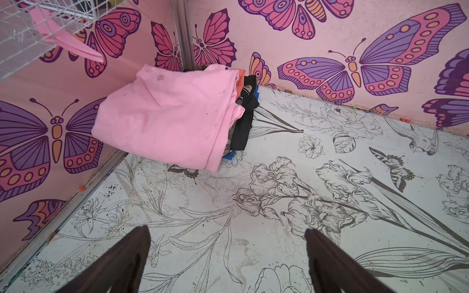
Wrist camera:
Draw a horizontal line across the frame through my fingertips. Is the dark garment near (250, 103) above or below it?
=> Above
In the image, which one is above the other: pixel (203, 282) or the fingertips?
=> The fingertips
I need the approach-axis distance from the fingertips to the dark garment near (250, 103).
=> 319mm
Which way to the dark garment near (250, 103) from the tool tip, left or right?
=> Right
